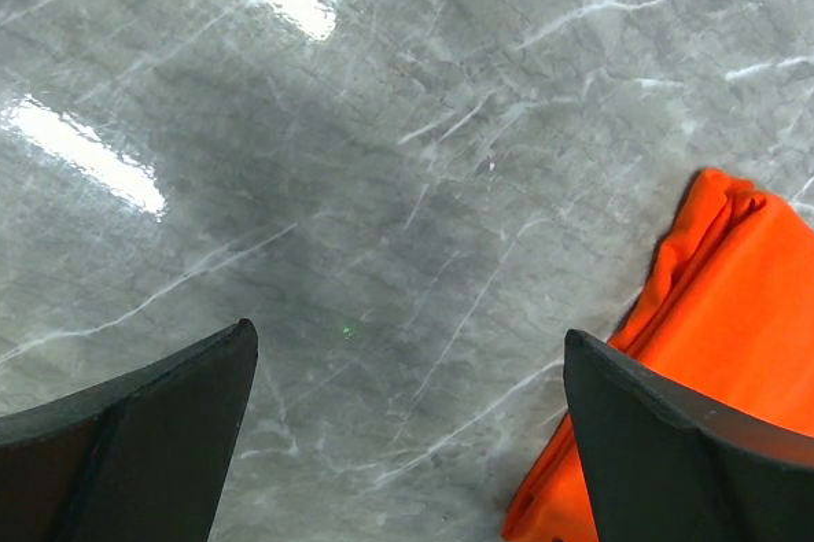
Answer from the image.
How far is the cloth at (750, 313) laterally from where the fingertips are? 0.16 metres to the right
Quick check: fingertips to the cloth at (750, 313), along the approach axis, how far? about 0.07 metres
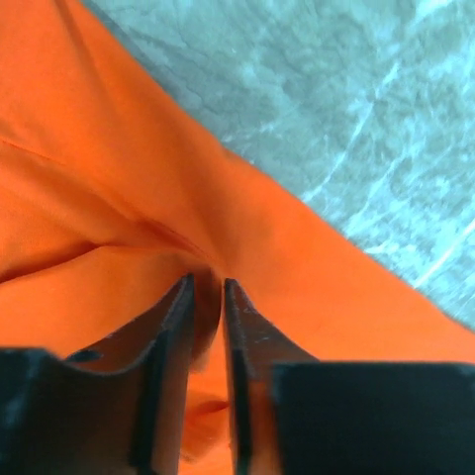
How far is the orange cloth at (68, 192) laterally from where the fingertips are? 0.06 metres to the left
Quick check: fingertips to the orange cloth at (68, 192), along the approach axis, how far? about 0.03 metres
